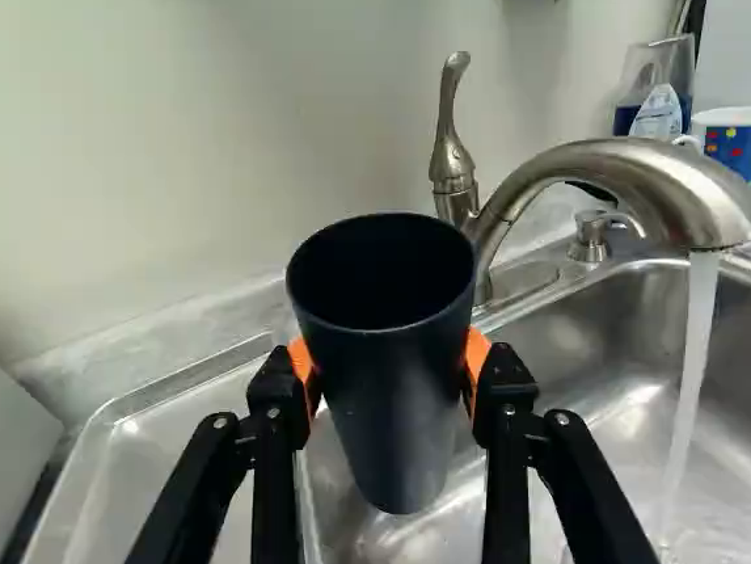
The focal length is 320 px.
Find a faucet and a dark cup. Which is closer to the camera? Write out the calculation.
Faucet: at (686, 201), depth ≈ 15.6 cm
Dark cup: at (380, 286), depth ≈ 18.2 cm
Comparison: 15.6 < 18.2
Closer to the camera: faucet
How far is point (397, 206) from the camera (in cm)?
43.5
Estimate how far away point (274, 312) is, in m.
0.406
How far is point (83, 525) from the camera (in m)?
0.266
